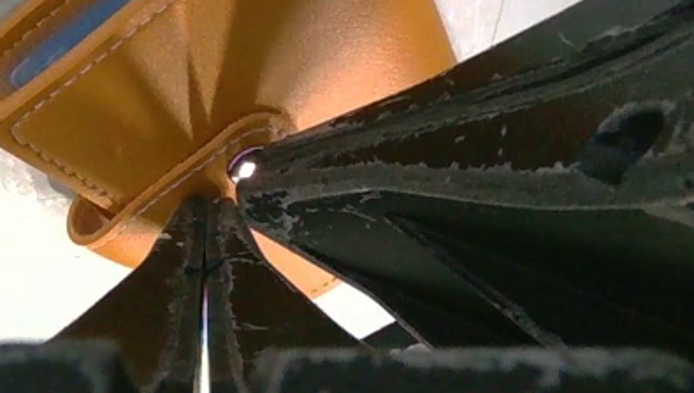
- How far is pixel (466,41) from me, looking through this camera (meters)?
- roughly 0.185m
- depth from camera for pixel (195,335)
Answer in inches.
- roughly 3.3in
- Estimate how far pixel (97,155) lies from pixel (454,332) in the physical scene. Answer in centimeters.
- roughly 6.5cm
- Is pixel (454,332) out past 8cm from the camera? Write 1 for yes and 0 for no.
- 1
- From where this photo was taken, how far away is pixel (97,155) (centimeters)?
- roughly 12.3cm
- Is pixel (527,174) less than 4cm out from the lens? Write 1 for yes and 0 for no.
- 0
